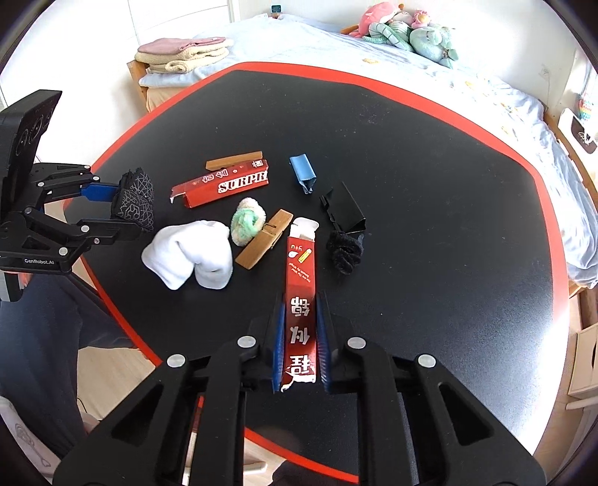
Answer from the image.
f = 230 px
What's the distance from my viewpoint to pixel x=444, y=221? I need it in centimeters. Around 18.2 cm
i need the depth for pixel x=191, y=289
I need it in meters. Around 0.157 m
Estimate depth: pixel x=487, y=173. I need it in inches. Around 8.7 in
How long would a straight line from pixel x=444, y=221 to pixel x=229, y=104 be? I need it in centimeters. Around 32.8 cm
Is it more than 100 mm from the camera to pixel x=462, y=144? Yep
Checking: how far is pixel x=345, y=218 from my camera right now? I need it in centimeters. Around 17.4 cm
